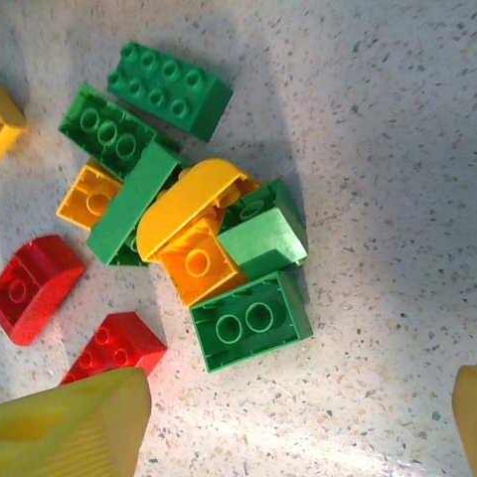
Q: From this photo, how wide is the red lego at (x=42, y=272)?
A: 37 mm
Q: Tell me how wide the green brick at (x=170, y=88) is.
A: 31 mm
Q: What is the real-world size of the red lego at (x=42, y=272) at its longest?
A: 59 mm
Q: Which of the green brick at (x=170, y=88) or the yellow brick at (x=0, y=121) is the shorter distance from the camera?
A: the green brick
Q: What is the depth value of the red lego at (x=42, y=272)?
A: 216 mm
